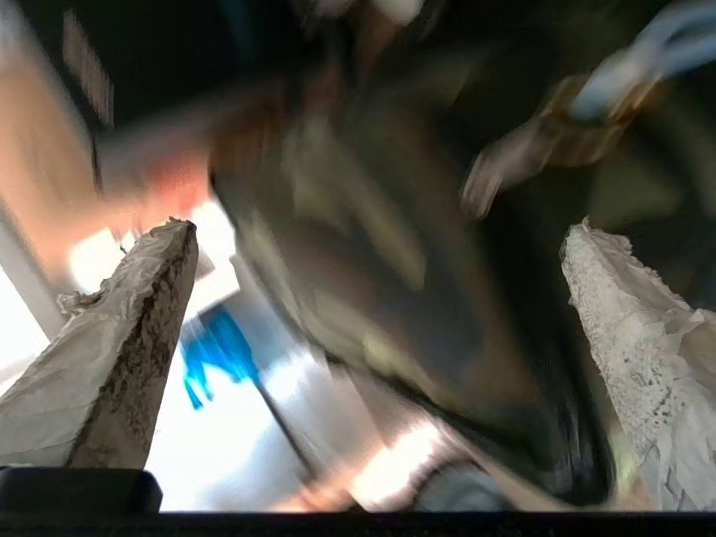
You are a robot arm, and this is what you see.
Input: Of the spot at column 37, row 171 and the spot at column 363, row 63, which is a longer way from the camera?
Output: the spot at column 37, row 171
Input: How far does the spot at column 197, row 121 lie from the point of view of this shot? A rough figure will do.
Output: approx. 404 millimetres
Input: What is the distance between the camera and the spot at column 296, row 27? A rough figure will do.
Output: approx. 434 millimetres
